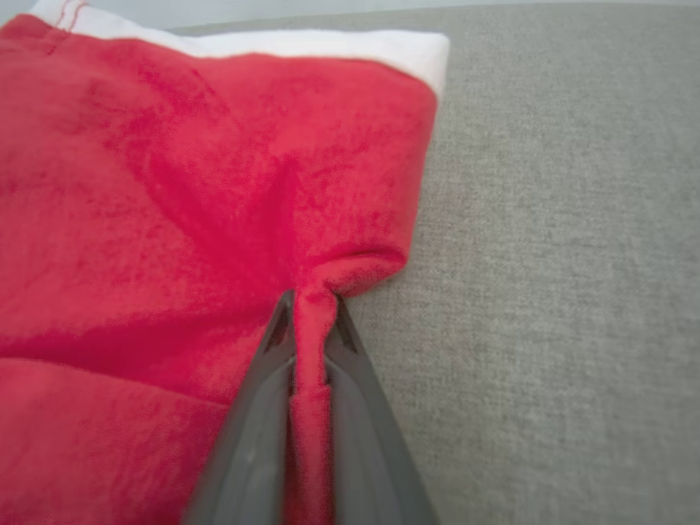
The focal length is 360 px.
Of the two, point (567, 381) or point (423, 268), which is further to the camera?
point (423, 268)

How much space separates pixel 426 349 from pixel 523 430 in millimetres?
28

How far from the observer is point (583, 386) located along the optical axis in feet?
0.27

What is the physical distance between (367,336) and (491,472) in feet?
0.14

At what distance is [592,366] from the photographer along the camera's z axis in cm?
8.5

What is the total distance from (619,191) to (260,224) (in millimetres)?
107

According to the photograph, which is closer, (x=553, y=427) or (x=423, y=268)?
(x=553, y=427)

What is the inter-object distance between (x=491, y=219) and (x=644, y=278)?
0.04 metres

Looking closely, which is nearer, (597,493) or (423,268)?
(597,493)

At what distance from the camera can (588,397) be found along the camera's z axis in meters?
0.08

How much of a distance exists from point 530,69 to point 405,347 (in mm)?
131

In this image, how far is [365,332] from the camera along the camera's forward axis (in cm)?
9.5

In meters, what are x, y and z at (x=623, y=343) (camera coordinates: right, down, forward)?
(0.066, 0.019, 0.087)

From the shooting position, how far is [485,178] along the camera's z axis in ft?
0.40

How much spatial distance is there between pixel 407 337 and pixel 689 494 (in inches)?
2.56

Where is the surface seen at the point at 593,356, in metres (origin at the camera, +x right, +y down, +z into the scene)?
(0.058, 0.022, 0.086)

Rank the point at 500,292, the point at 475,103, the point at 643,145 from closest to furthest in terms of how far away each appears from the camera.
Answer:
the point at 500,292, the point at 643,145, the point at 475,103

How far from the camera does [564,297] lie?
0.10 metres

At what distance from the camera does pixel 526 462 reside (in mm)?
75

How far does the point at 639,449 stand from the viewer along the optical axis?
2.93 inches

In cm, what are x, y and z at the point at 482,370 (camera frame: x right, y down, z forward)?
(3.2, 2.6, 8.7)

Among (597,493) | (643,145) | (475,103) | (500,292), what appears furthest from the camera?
(475,103)

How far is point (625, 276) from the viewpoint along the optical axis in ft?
0.32
